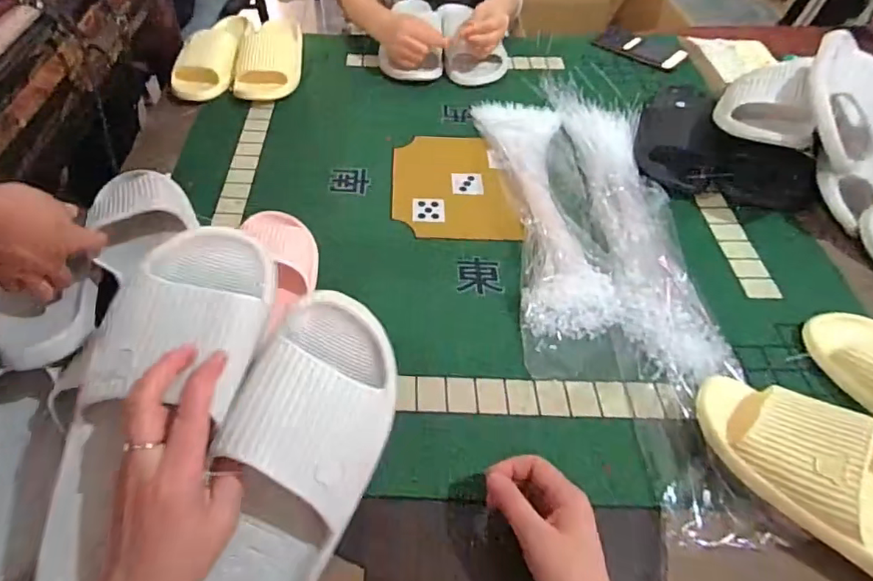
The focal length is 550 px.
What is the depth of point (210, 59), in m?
0.96
